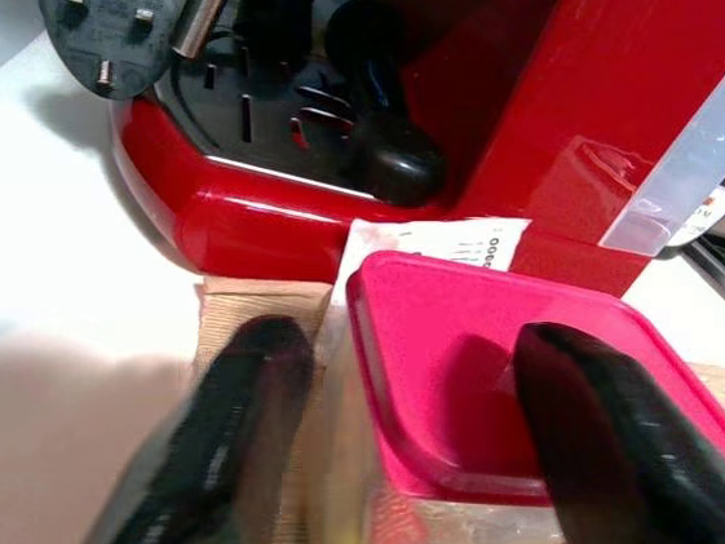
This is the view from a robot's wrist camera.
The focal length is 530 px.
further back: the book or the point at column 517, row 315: book not visible
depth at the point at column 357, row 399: 4.5 in
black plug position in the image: column 114, row 27
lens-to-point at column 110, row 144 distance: 10.1 in
